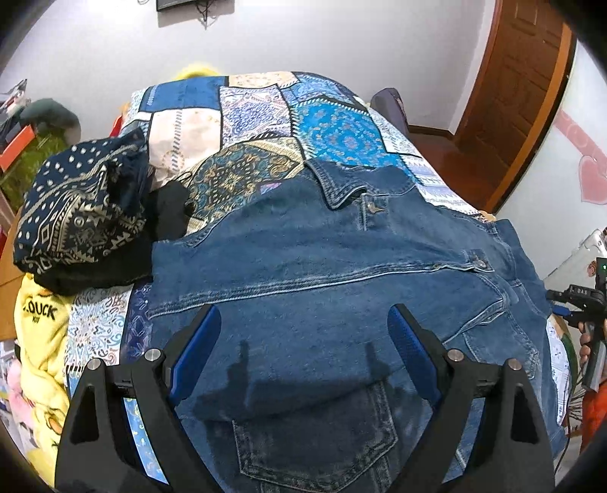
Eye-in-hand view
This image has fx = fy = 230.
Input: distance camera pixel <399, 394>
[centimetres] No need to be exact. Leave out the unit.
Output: 14
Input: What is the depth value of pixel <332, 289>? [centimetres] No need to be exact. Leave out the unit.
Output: 21
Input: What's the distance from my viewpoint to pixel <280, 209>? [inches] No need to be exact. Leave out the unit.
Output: 11
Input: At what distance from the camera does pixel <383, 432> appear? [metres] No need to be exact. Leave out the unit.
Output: 0.12
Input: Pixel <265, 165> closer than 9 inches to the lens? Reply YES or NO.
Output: NO
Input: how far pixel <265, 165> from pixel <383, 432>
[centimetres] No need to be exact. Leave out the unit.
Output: 35
